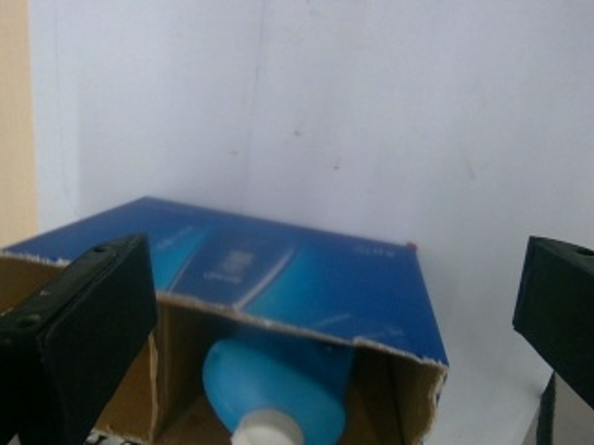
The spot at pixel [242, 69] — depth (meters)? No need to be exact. Approximately 0.32 meters.
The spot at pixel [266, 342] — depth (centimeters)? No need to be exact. I'd estimate 25 centimeters.
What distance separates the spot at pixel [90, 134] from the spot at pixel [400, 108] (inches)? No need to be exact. Around 10 inches.
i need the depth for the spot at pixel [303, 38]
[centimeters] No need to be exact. Roughly 31 centimeters from the viewpoint.
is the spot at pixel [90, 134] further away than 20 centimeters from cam Yep
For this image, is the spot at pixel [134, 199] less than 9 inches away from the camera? Nope
